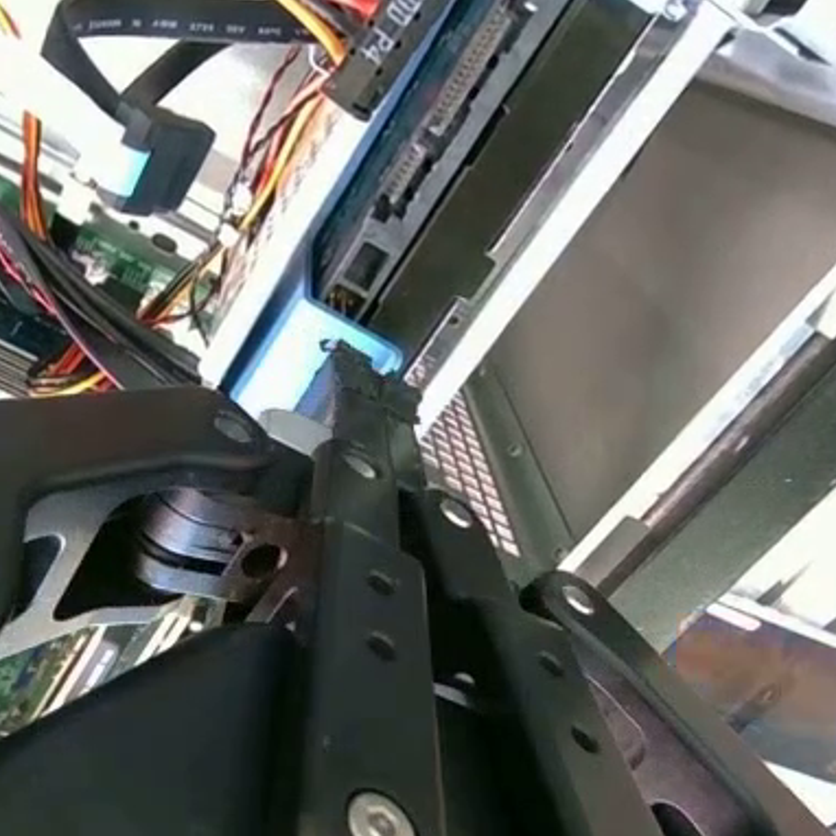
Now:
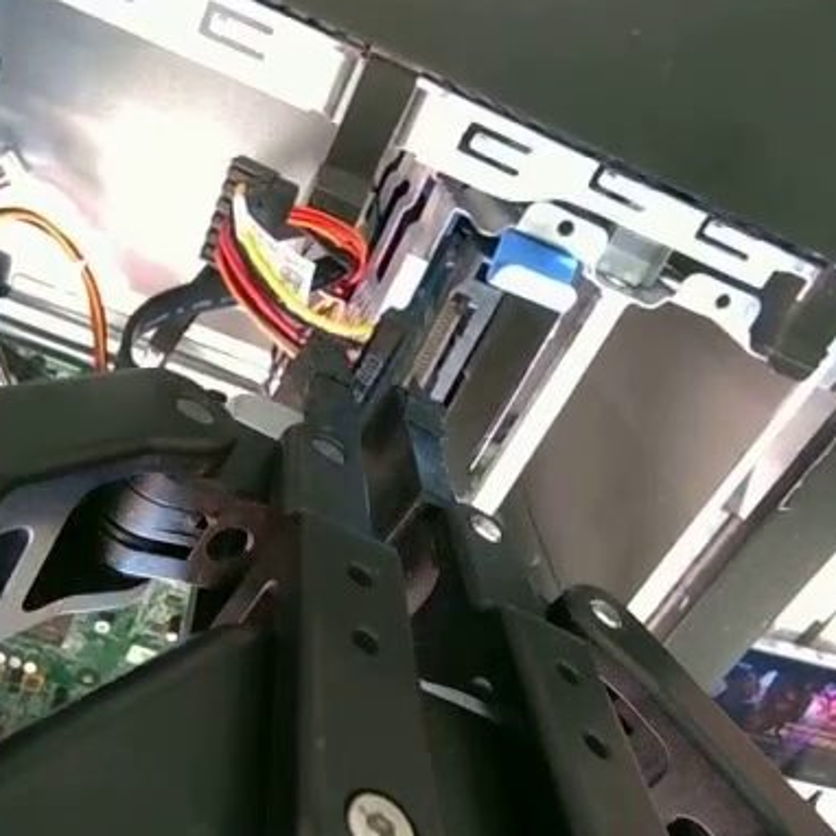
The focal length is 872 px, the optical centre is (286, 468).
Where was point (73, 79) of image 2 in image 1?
out of view
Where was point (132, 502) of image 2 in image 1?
moved
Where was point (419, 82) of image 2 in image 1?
out of view
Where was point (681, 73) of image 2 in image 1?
out of view
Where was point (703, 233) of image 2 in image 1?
out of view
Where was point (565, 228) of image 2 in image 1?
out of view
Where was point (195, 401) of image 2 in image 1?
on the gripper
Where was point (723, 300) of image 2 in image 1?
out of view
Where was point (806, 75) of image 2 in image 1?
out of view
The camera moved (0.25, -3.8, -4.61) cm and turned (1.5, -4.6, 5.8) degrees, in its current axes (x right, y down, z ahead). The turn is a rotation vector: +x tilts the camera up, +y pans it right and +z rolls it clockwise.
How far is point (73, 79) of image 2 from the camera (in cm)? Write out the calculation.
In image 1: out of view, so can't triangulate
Depth by eye ≈ 29.9 cm
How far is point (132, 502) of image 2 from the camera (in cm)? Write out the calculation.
In image 1: it moved, so can't triangulate
Depth by eye ≈ 10.6 cm
